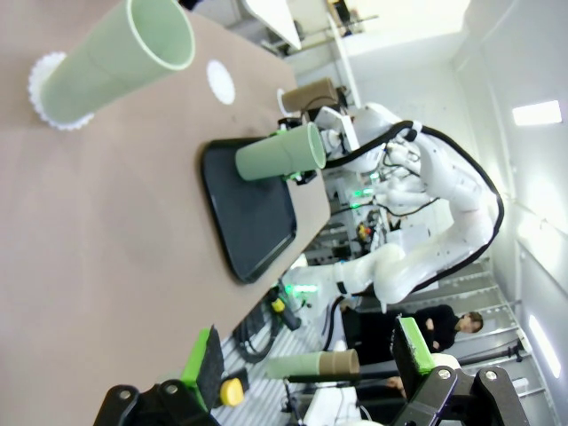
(1) Say the depth of the black tray at pixel x=253, y=212.
Solution: About 65.1 cm
(2) How long is the mint cup at pixel x=293, y=151?
Solution: About 17.2 cm
(3) Before the grasp: does the mint cup at pixel x=293, y=151 fit within a 13 cm grip aperture? (yes/no)
Solution: Yes
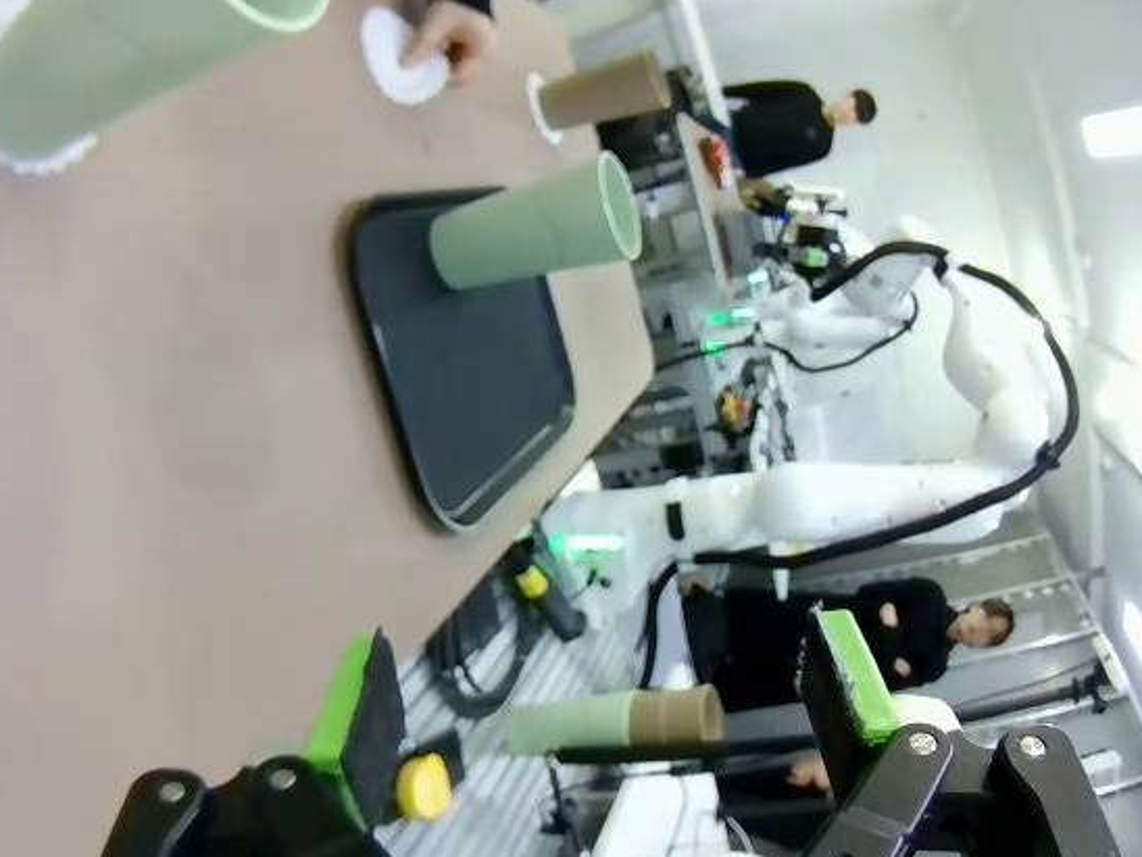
(4) Say the depth of the brown cup at pixel x=622, y=88.
Solution: About 88.6 cm
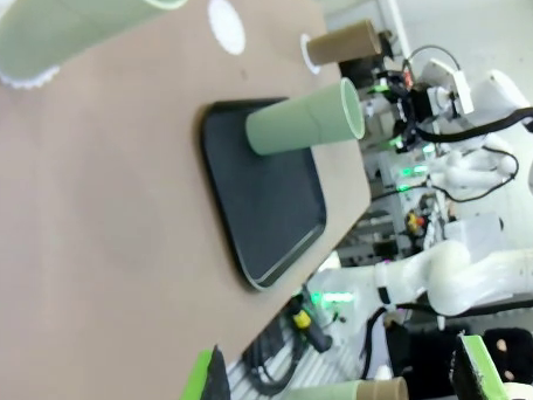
(5) Say the depth of the black tray at pixel x=269, y=197.
Solution: About 65.2 cm
